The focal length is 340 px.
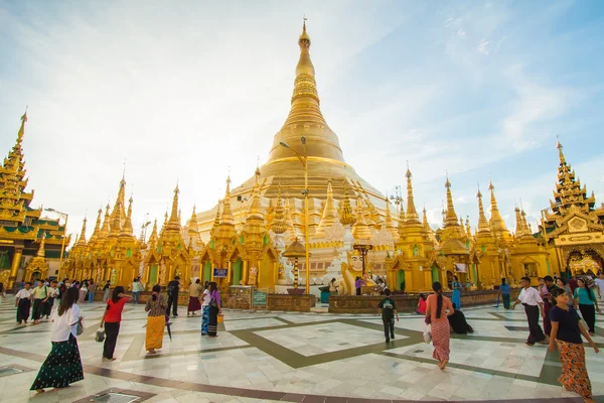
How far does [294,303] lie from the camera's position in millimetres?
13852

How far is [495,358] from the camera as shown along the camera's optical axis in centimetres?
607

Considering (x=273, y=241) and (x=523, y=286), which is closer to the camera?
(x=523, y=286)

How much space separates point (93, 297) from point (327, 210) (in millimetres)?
16884

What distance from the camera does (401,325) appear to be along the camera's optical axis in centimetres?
987

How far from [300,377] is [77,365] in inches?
128

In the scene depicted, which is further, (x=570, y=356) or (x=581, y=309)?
(x=581, y=309)

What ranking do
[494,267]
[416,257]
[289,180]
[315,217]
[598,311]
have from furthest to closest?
1. [289,180]
2. [315,217]
3. [494,267]
4. [416,257]
5. [598,311]

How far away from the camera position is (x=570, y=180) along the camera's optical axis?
36.4 metres

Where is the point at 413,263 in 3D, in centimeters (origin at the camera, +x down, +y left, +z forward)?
(328, -589, 1777)

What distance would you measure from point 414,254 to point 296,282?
6.66 meters

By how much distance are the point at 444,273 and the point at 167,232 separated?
18.1m

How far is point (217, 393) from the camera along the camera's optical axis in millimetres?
4418

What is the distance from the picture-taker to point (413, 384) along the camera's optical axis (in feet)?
15.5

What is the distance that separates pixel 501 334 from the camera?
27.5ft

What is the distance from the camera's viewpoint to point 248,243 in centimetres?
1855

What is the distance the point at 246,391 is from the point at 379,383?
73.7 inches

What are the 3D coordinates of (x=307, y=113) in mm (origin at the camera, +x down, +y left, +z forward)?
(-11088, -697, 42219)

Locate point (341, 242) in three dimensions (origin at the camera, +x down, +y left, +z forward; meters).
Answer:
(2.60, -2.54, 21.42)

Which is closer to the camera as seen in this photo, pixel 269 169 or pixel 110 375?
pixel 110 375

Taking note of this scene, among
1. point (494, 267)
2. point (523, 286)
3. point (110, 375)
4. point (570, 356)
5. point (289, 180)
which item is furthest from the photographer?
point (289, 180)

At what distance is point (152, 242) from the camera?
28.1 metres

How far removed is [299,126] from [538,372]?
123 ft
